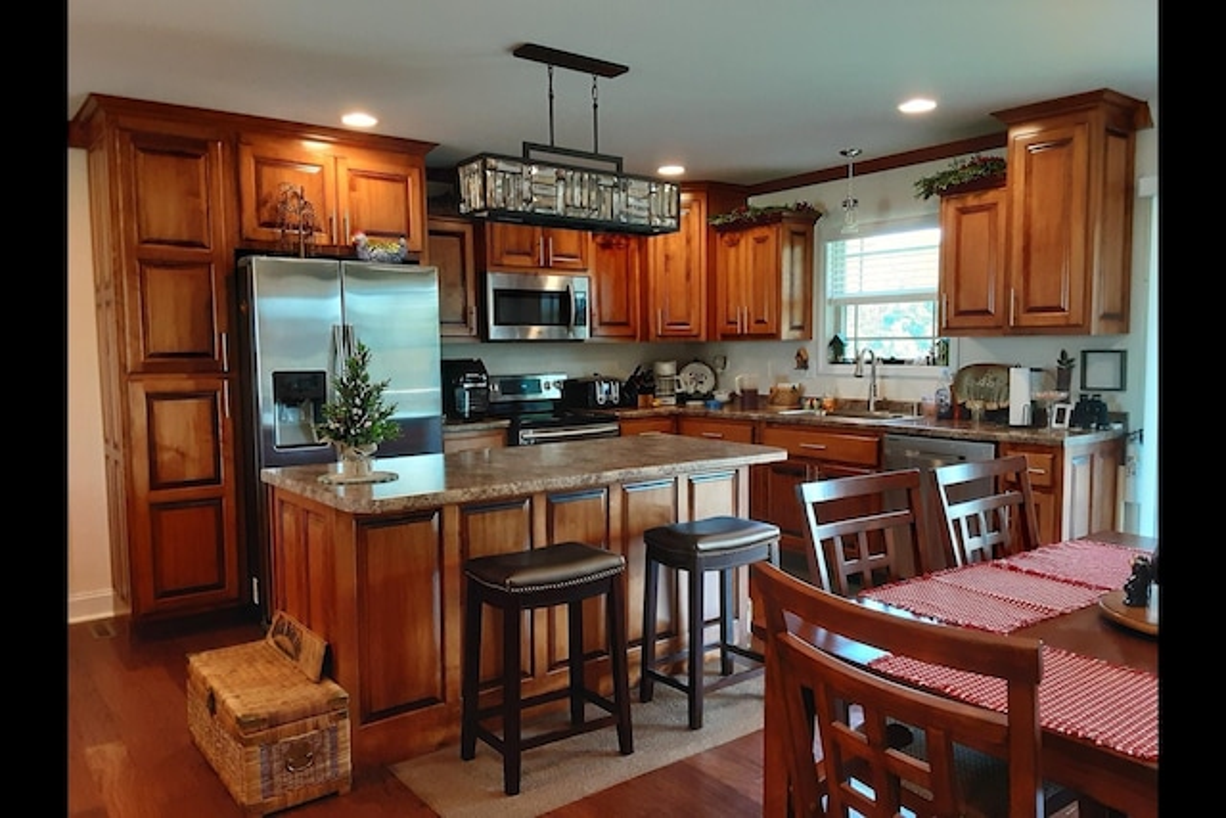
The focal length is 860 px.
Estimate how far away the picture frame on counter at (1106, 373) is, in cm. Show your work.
Opposite edges: (1079, 370), (1126, 370)
Actual span ~ 23.5 cm
Apparent span = 1126 - 1079 = 47 px
Distance = focal length * actual span / apparent span = 860 * 23.5 / 47 = 430.0 cm
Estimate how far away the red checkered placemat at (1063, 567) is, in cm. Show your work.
Opposite edges: (999, 560), (1126, 580)
Actual span ~ 33.2 cm
Apparent span = sqrt((1126 - 999)**2 + (580 - 560)**2) = 129 px
Distance = focal length * actual span / apparent span = 860 * 33.2 / 129 = 221.3 cm
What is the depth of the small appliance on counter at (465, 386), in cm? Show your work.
Opposite edges: (466, 358), (466, 421)
Actual span ~ 38.7 cm
Apparent span = 421 - 358 = 63 px
Distance = focal length * actual span / apparent span = 860 * 38.7 / 63 = 528.3 cm
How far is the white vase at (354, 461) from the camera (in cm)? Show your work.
Opposite edges: (336, 448), (377, 448)
Actual span ~ 13.9 cm
Apparent span = 377 - 336 = 41 px
Distance = focal length * actual span / apparent span = 860 * 13.9 / 41 = 291.6 cm
